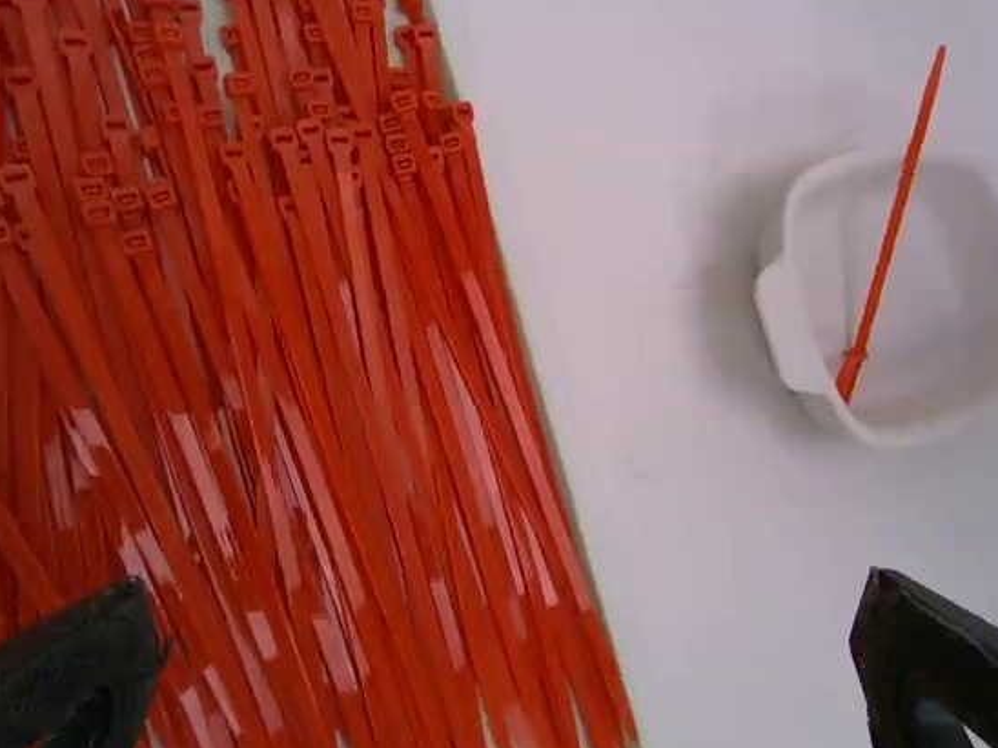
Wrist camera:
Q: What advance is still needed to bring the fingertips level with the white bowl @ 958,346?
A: roughly 306 mm
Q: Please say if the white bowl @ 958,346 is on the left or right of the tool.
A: right
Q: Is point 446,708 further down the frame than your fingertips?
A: yes
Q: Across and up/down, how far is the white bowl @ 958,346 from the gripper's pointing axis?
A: 268 mm to the right, 106 mm down
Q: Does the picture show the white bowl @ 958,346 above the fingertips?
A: yes
